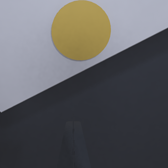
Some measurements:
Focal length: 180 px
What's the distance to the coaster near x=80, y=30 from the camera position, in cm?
26.6 cm
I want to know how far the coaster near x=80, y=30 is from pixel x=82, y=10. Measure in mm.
28 mm
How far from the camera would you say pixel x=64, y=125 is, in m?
1.255 m
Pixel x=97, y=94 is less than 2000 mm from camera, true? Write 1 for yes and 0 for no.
1
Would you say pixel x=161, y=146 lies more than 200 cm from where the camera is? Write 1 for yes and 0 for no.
0
